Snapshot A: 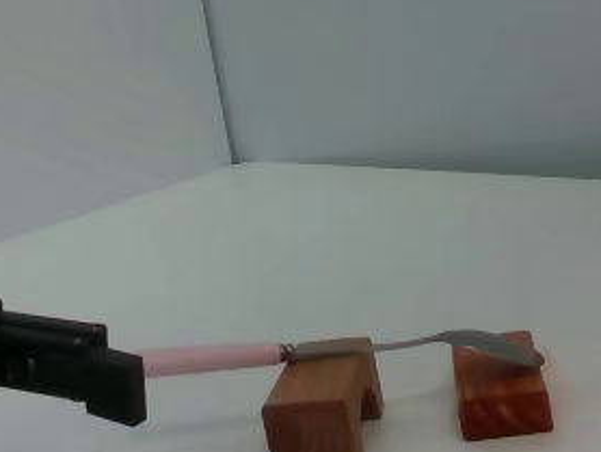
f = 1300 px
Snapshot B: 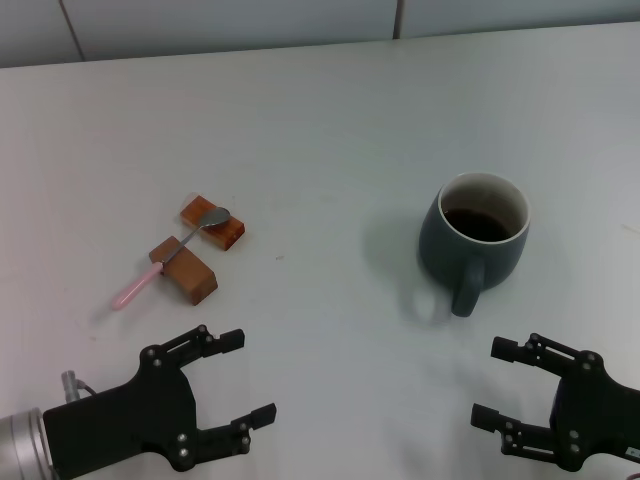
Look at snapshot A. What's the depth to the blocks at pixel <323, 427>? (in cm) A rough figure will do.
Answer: ~47 centimetres.
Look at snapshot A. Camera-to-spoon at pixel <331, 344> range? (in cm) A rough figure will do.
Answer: ~53 centimetres.
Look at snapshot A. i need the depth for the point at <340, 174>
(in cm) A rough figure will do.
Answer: ~98 centimetres.
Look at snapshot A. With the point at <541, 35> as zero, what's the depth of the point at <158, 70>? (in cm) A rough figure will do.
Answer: ~23 centimetres.
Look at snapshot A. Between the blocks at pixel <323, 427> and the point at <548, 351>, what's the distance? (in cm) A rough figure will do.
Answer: ~13 centimetres.
